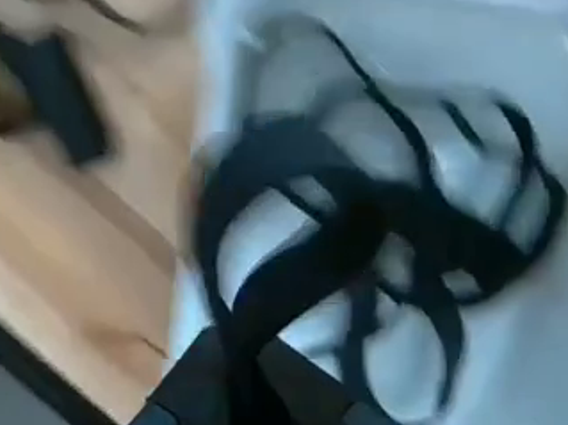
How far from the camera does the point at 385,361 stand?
0.846ft

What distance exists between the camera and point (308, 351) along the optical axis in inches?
10.12

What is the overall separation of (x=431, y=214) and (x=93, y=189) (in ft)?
0.472

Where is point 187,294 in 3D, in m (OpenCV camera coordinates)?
(-0.045, 0.038, 0.263)

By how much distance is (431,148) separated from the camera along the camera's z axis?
0.789 ft

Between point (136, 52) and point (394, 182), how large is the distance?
0.118 m

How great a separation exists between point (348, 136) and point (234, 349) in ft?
0.532

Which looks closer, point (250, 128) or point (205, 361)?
point (205, 361)

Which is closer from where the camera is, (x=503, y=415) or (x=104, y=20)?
(x=104, y=20)

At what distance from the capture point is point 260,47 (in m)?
0.235

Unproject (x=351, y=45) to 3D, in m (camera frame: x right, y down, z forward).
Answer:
(0.025, -0.064, 0.234)

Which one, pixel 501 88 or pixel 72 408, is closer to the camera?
pixel 501 88

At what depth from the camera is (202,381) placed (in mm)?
77

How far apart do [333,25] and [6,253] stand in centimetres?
18.0

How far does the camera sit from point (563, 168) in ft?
0.793

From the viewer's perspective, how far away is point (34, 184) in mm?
254

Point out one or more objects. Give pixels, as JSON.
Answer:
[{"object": "black rubber band", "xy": [275, 200]}, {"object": "pinched stretch", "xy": [244, 315]}]

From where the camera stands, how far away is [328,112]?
0.787 feet
